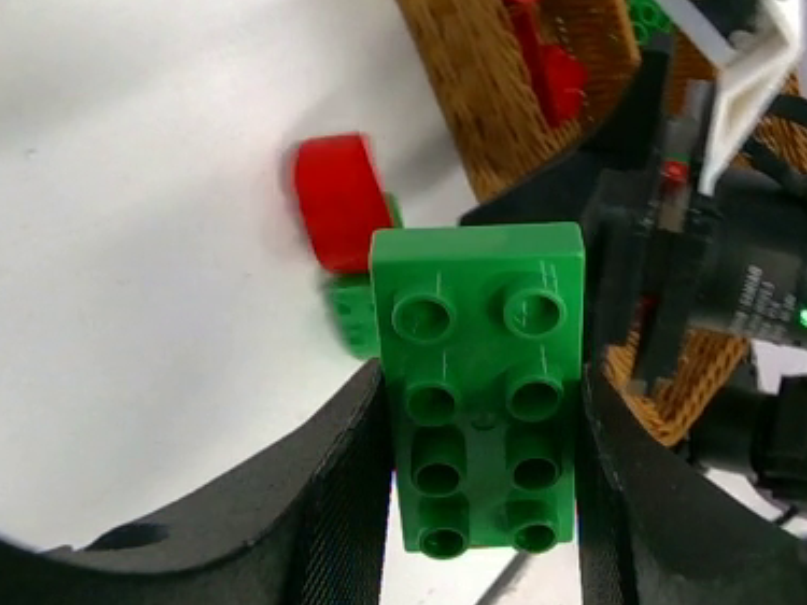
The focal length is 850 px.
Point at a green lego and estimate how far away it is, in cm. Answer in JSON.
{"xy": [483, 390], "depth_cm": 13.0}
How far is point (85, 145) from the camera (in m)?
0.306
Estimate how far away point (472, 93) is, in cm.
41.9
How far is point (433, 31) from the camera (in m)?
0.409
